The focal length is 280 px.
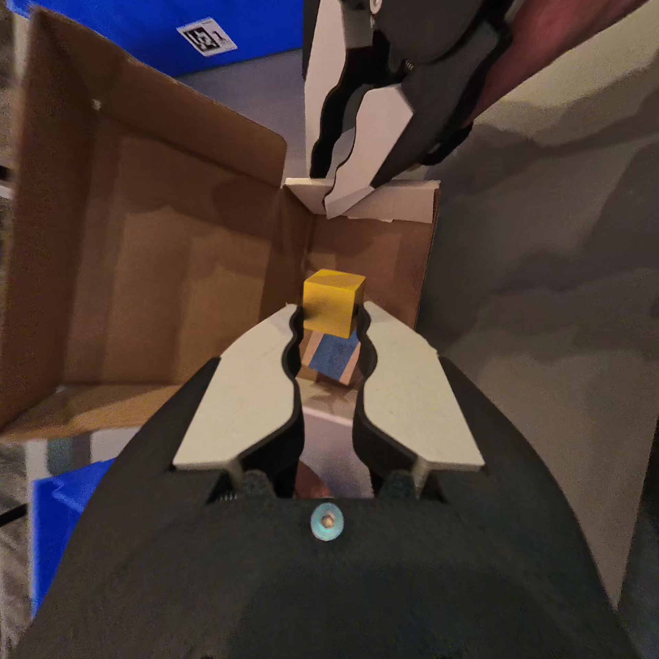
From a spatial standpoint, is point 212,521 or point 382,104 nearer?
point 212,521

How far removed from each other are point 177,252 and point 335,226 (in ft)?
0.42

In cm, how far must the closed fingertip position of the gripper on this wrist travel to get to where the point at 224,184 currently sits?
11.0

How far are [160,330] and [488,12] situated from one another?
19.7cm

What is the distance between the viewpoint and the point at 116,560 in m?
0.05

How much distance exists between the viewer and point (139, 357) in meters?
0.16

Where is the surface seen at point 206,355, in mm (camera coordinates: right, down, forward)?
(-82, 17, 186)

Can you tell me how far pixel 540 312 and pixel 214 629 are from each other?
0.23 m

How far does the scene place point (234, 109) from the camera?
0.894 feet

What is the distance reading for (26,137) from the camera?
0.10 meters

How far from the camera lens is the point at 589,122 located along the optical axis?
173 mm

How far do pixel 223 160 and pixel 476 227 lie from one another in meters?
0.18

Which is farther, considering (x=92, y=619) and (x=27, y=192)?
(x=27, y=192)

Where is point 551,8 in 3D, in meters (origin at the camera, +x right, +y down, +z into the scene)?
(0.071, -0.103, 0.089)

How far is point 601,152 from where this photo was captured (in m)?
0.17

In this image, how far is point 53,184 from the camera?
0.12 meters

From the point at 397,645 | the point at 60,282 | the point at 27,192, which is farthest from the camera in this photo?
the point at 60,282

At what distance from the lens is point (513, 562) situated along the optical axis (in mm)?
44

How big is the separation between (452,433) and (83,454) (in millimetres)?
543

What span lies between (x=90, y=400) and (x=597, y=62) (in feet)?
1.15

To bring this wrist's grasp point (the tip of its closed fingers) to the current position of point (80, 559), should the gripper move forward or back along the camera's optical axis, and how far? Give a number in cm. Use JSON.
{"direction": "back", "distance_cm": 9.5}

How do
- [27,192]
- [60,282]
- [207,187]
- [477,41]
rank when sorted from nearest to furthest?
[477,41] → [27,192] → [60,282] → [207,187]

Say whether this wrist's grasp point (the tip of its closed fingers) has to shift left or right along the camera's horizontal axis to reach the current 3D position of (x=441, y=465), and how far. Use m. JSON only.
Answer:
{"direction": "right", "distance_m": 0.025}

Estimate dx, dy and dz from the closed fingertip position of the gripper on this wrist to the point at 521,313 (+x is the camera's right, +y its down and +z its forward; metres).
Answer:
(0.134, 0.000, 0.051)

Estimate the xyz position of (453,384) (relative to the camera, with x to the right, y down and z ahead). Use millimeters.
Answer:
(37, 16, 82)

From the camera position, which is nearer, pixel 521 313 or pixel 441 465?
pixel 441 465

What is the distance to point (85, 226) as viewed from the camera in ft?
0.47
